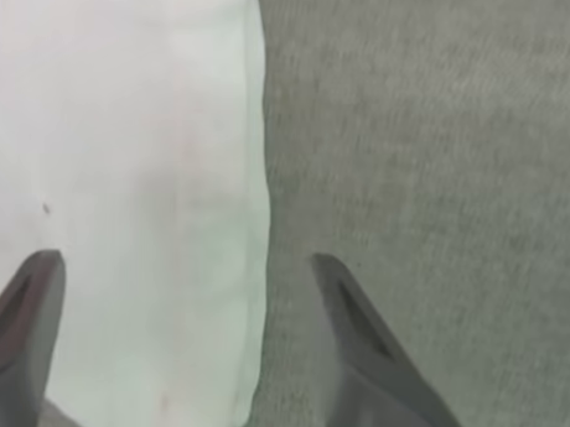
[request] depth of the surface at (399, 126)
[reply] 144mm
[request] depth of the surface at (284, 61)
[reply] 143mm
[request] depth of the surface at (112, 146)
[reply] 140mm
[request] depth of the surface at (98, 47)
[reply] 135mm
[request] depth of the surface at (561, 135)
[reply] 144mm
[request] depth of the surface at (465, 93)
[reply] 143mm
